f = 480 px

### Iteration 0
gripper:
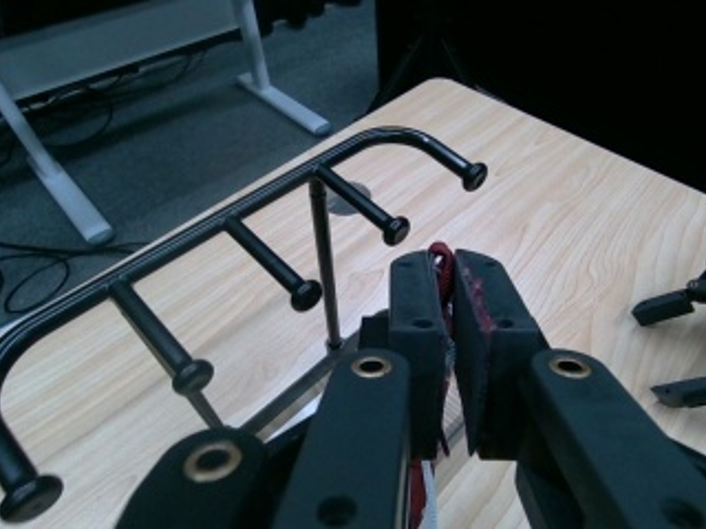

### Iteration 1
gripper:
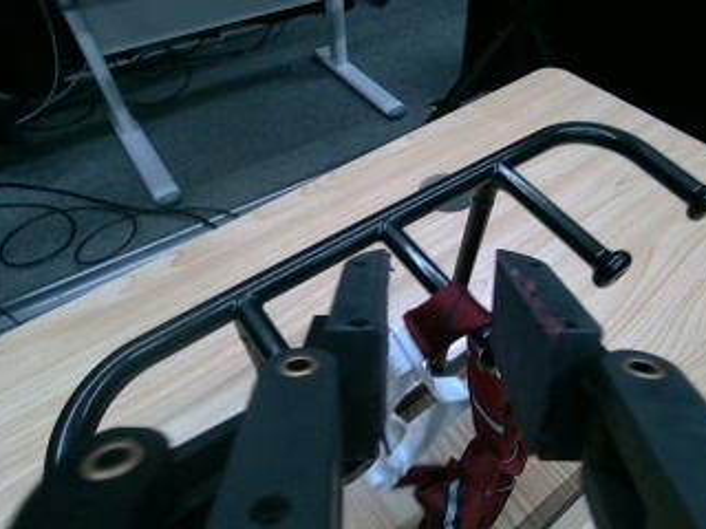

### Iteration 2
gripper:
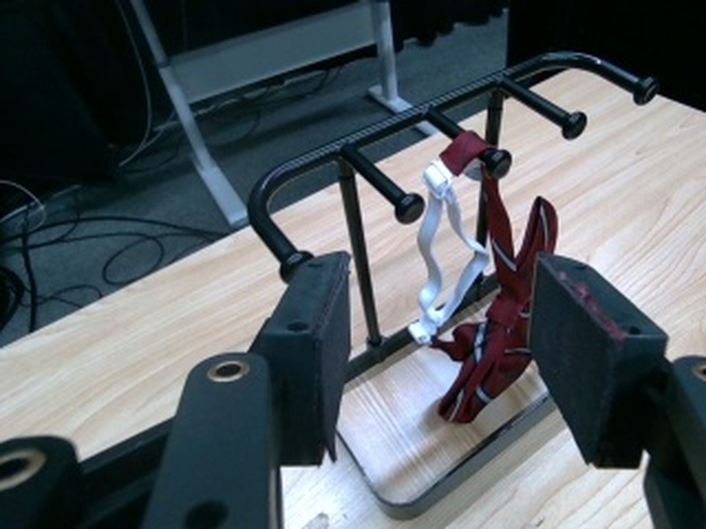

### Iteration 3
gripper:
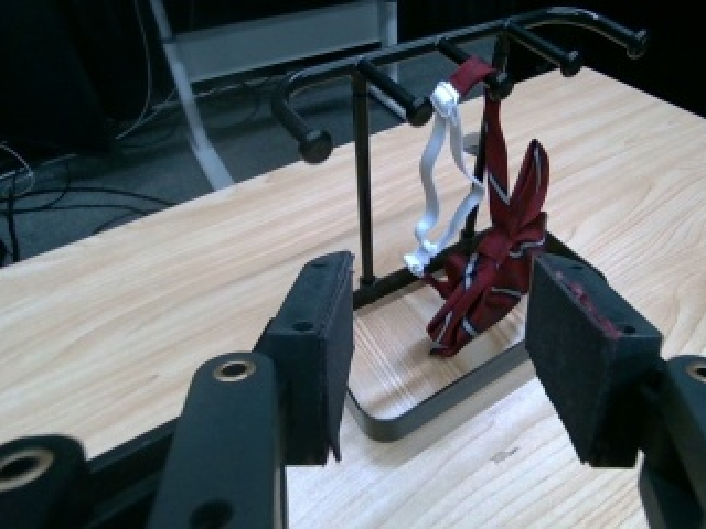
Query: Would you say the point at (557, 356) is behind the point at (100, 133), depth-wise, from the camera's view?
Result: no
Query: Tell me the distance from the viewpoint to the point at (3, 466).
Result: approx. 0.2 ft
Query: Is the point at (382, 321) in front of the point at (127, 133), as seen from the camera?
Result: yes
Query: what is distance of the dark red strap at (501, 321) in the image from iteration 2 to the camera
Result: approx. 0.8 ft
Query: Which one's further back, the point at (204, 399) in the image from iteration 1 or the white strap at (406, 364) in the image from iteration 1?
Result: the point at (204, 399) in the image from iteration 1
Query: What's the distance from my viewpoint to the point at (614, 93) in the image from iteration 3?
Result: approx. 1.9 ft
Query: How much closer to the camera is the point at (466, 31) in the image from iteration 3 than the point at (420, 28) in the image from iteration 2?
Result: 6.5 ft
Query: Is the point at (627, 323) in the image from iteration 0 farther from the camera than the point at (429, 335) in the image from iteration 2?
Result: yes
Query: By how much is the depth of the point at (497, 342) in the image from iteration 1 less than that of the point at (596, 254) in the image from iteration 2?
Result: 1.0 ft
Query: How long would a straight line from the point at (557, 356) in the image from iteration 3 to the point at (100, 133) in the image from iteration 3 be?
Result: approx. 5.2 ft
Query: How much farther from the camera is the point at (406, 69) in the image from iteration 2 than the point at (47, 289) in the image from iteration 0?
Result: 2.8 ft
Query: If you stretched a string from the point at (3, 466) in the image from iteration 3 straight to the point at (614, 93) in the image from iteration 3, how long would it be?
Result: approx. 2.2 ft
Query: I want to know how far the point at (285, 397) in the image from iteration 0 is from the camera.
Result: approx. 1.0 ft
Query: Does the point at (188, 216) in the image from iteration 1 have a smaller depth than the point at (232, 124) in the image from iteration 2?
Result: yes
